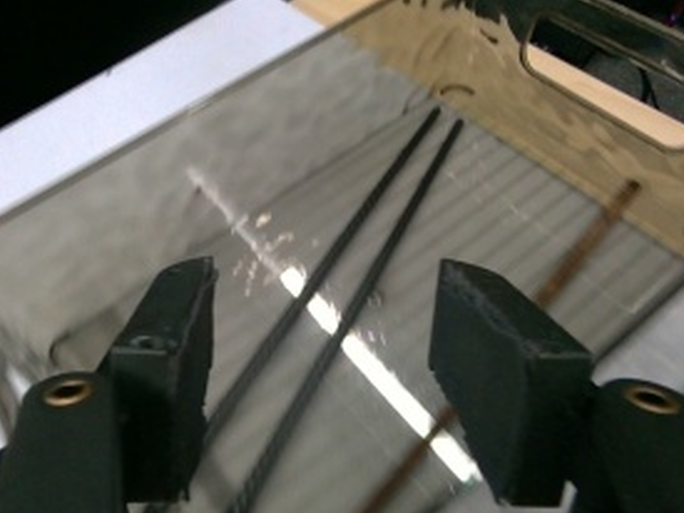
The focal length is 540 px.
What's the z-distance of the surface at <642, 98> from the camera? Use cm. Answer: In camera coordinates, the surface at <642, 98> has a depth of 121.0 centimeters.
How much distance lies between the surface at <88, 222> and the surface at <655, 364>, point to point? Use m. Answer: Measured point to point, the surface at <88, 222> and the surface at <655, 364> are 0.224 meters apart.
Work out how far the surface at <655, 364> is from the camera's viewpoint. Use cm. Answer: The surface at <655, 364> is at a depth of 22.3 centimeters.
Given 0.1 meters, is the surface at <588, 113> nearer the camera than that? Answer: no
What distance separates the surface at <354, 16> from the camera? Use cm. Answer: The surface at <354, 16> has a depth from the camera of 22.5 centimeters.
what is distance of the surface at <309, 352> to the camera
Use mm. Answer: Along the camera's viewing axis, the surface at <309, 352> is 224 millimeters out.
